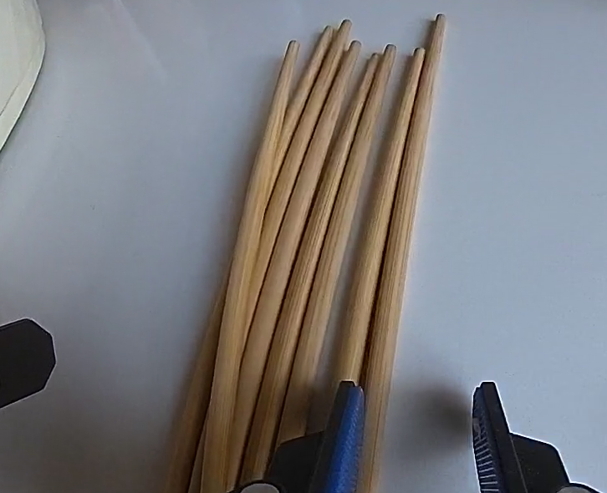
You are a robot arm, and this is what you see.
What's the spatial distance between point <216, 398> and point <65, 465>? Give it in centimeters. 6.7 cm
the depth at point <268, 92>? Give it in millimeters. 201 mm
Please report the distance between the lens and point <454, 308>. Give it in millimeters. 136 mm
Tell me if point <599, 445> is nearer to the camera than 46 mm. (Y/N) N
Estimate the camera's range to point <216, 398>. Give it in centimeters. 13.3 cm
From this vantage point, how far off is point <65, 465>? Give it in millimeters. 148 mm
